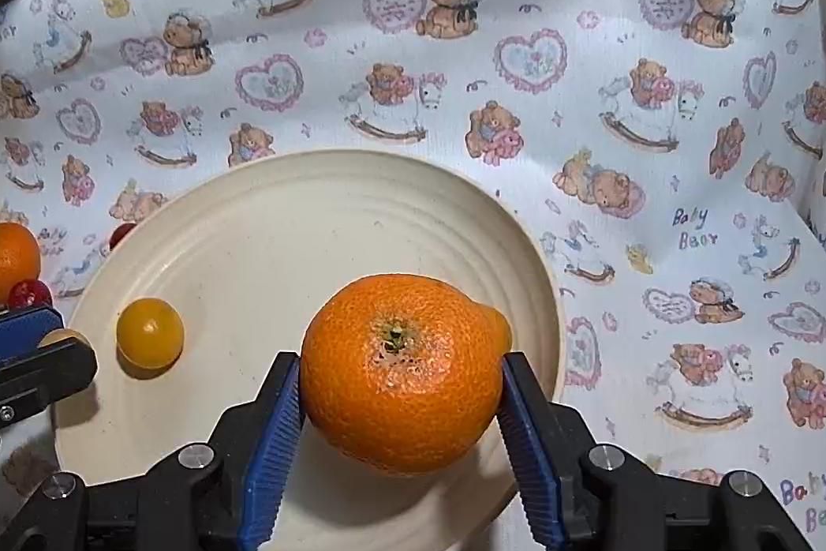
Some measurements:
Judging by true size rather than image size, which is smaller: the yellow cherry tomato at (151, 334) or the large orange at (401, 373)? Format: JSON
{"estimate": "yellow cherry tomato"}
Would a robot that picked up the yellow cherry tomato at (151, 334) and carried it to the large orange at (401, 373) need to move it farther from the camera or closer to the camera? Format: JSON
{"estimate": "closer"}
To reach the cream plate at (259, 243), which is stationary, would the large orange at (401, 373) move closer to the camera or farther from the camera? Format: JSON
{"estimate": "farther"}
